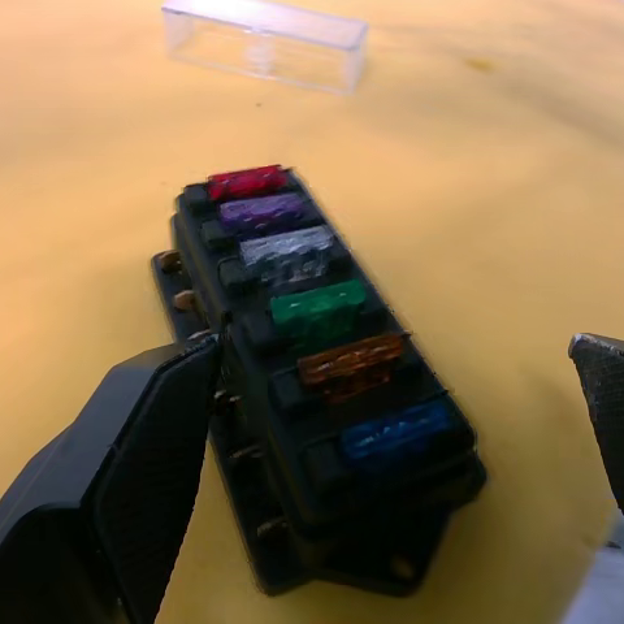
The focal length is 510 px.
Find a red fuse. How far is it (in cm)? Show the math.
Pixel: (263, 181)
Endpoints: (208, 190), (285, 177)
Span in pixels = sqrt((285 - 208)^2 + (190 - 177)^2) = 78 px
Physical span: about 2.2 cm
Distance from the camera = focal length * physical span / span in pixels = 510 * 2.2 / 78 = 14.4 cm
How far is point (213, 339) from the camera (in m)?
0.104
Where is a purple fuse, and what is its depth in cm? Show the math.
Pixel: (263, 215)
Endpoints: (221, 220), (304, 209)
Span in pixels = sqrt((304 - 221)^2 + (220 - 209)^2) = 84 px
Physical span: about 2.1 cm
Distance from the camera = focal length * physical span / span in pixels = 510 * 2.1 / 84 = 12.8 cm
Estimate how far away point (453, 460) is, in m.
0.102
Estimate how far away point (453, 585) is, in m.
0.104
